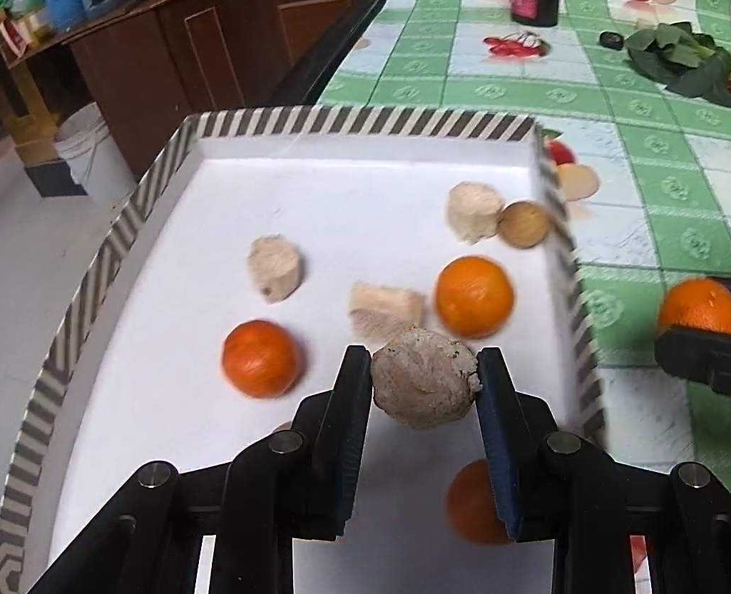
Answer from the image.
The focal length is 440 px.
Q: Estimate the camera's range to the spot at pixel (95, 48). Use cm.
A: 106.9 cm.
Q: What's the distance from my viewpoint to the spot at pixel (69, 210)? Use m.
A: 1.653 m.
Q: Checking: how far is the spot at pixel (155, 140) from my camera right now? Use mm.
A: 1384 mm.
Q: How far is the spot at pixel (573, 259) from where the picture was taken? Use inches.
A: 6.6 in.
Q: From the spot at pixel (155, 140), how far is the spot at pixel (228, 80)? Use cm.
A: 35.1 cm.
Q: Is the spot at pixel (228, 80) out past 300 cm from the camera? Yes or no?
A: No.
